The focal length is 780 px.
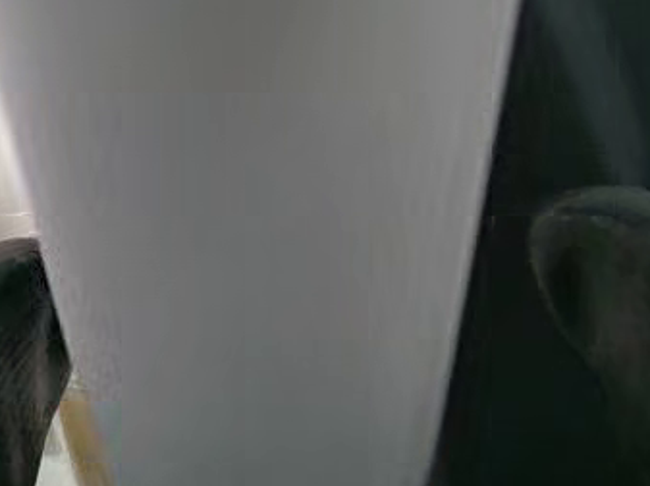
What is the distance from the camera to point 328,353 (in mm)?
64

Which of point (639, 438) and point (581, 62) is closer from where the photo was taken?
point (639, 438)

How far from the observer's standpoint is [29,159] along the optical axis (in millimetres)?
61

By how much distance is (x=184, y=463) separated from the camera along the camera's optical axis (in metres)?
0.074

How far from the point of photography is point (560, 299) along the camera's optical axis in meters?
0.095

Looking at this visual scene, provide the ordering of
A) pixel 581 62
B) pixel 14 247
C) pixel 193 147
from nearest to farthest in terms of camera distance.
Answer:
pixel 193 147 → pixel 14 247 → pixel 581 62

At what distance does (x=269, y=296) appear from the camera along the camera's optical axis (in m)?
0.059

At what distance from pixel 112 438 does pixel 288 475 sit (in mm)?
19

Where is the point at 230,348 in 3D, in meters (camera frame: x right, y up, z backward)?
(-0.008, -0.008, -0.063)

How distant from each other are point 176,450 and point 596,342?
0.045 metres

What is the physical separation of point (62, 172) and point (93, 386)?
2.6 centimetres

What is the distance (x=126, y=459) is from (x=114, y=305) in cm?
2.3

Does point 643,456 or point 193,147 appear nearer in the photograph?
point 193,147

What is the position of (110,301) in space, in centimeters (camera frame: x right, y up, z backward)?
(-1.8, -0.5, -6.4)

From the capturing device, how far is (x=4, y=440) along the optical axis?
0.219 ft

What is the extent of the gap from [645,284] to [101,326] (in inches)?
2.08

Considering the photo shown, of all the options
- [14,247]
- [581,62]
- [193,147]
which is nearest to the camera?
[193,147]

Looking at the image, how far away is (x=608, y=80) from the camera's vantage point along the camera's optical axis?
28.1cm

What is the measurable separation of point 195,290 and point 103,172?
0.011 m

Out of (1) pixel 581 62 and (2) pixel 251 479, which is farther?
(1) pixel 581 62

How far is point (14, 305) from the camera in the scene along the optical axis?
0.071 m

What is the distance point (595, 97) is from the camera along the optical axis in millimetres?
272

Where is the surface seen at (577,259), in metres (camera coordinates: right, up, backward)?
(0.028, -0.002, -0.092)
